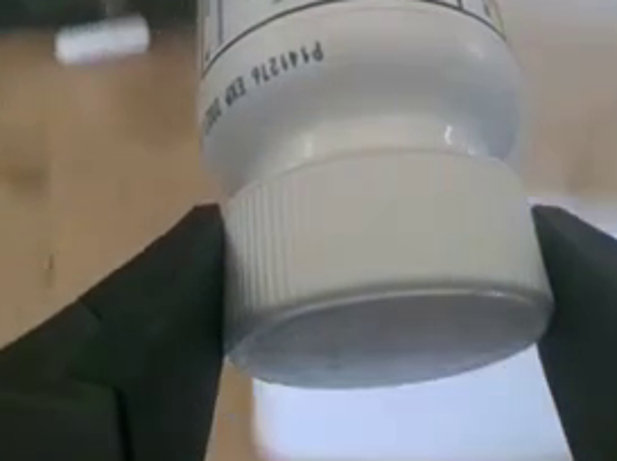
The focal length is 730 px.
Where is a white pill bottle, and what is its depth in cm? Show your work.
Pixel: (362, 98)
Opposite edges: (198, 101), (515, 61)
Span in pixels = sqrt((515 - 198)^2 + (101 - 61)^2) = 320 px
Physical span ≈ 4.3 cm
Depth = focal length * physical span / span in pixels = 730 * 4.3 / 320 = 9.8 cm
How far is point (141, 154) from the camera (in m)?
0.56
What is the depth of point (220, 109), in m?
0.10
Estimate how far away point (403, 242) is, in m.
0.08
